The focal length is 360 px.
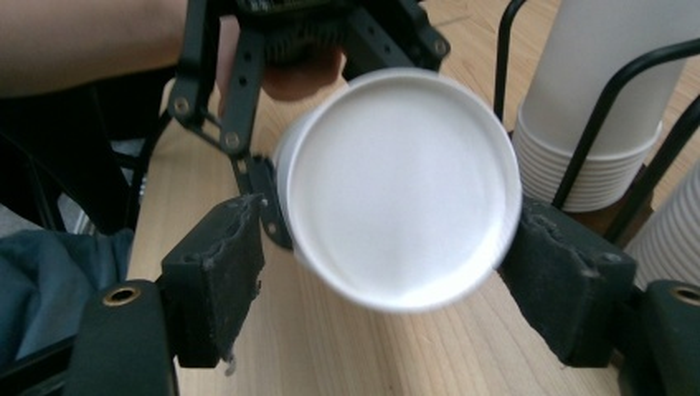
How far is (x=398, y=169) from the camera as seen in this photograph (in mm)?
106

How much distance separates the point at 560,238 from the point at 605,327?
0.060 feet

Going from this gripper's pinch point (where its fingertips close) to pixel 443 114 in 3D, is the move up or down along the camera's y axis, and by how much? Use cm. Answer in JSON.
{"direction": "up", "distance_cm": 3.0}

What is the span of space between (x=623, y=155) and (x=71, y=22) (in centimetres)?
34.1

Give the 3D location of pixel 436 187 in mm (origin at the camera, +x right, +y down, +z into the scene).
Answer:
(26, -3, 107)

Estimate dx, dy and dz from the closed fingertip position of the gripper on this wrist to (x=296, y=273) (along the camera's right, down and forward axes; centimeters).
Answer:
(-4.7, 4.7, 14.4)

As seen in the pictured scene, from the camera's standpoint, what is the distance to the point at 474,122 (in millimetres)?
85

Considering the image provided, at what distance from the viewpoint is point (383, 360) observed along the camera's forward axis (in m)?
0.21

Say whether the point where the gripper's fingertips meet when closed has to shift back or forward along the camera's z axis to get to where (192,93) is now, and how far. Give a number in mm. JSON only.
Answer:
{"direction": "forward", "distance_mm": 20}

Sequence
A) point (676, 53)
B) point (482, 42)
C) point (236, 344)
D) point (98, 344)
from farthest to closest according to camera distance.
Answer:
point (482, 42)
point (236, 344)
point (676, 53)
point (98, 344)

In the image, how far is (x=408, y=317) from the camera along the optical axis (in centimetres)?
22.2

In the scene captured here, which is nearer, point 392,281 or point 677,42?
point 392,281

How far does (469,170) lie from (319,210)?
0.04 m

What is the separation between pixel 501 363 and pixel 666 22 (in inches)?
6.99

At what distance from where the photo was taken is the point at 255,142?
359mm

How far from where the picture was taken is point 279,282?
0.25 meters

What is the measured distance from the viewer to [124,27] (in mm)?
233

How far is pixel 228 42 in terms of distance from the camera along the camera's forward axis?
0.16 meters

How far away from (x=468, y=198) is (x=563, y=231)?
2.4cm

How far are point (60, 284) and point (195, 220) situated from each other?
0.10m

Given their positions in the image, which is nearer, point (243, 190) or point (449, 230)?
point (449, 230)

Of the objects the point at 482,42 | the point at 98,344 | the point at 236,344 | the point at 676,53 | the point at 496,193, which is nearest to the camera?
the point at 98,344

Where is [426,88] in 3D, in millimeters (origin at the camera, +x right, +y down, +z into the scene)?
(22, -31, 101)

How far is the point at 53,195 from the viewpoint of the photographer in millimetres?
1101

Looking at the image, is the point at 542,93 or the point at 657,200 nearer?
the point at 542,93

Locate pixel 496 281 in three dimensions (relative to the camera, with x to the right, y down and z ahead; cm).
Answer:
(9.3, 5.3, 22.6)

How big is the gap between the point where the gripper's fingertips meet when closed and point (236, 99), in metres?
0.07
